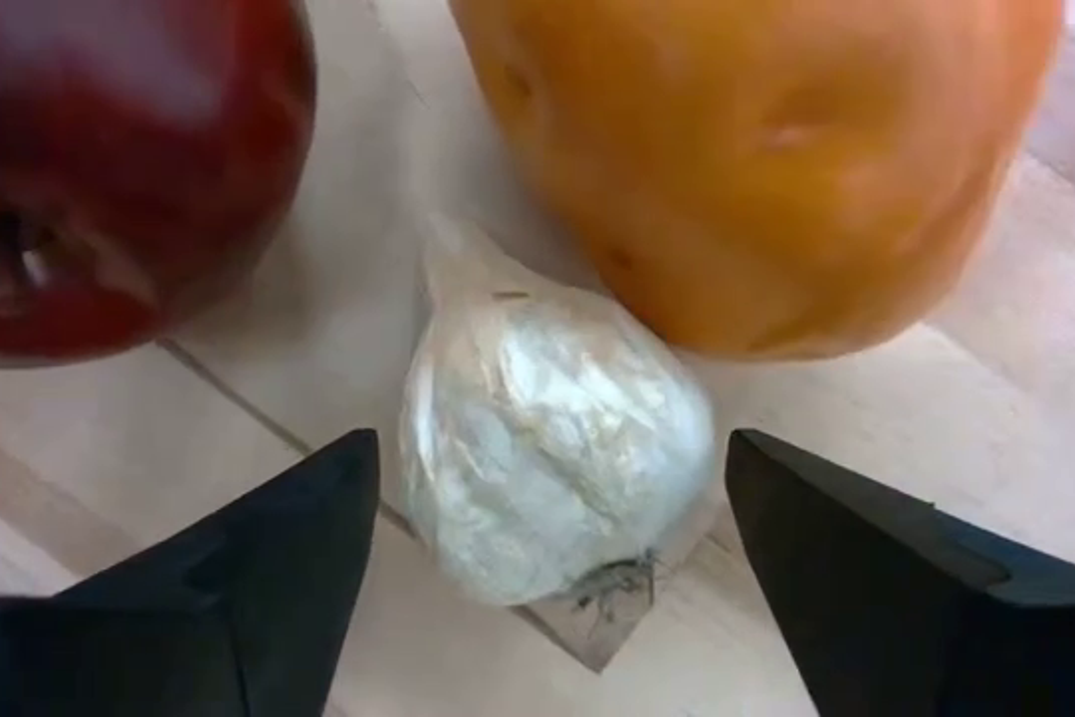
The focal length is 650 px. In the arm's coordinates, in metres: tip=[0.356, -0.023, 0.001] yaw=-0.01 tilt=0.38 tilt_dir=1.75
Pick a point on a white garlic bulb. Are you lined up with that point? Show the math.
White garlic bulb: pixel (558, 431)
Spot straight below the gripper: (571, 463)
Error right in the picture ~ -0.002 m
Error up in the picture ~ 0.009 m
Picture right, in the arm's axes = (cos(yaw), sin(yaw)) = (cos(-0.01), sin(-0.01)) = (1.000, -0.010)
Picture up, in the arm's axes = (-sin(yaw), cos(yaw)) = (0.010, 1.000)
Move = error right * picture right + error up * picture up = -0.002 * (1.000, -0.010) + 0.009 * (0.010, 1.000) = (-0.002, 0.009) m
Goal = tip + move = (0.356, -0.023) + (-0.002, 0.009) = (0.354, -0.014) m
Distance to move = sqrt((-0.002)**2 + 0.009**2) = 0.009 m
Lined up (within 0.02 m)? 0.009 < 0.02, so yes
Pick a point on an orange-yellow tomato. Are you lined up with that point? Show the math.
Orange-yellow tomato: pixel (765, 142)
Spot straight below the gripper: (571, 463)
Error right in the picture ~ 0.018 m
Error up in the picture ~ 0.039 m
Picture right, in the arm's axes = (cos(yaw), sin(yaw)) = (cos(-0.01), sin(-0.01)) = (1.000, -0.010)
Picture up, in the arm's axes = (-sin(yaw), cos(yaw)) = (0.010, 1.000)
Move = error right * picture right + error up * picture up = 0.018 * (1.000, -0.010) + 0.039 * (0.010, 1.000) = (0.018, 0.039) m
Goal = tip + move = (0.356, -0.023) + (0.018, 0.039) = (0.374, 0.016) m
Distance to move = sqrt(0.018**2 + 0.039**2) = 0.043 m
Lined up (within 0.02 m)? 0.043 >= 0.02, so no
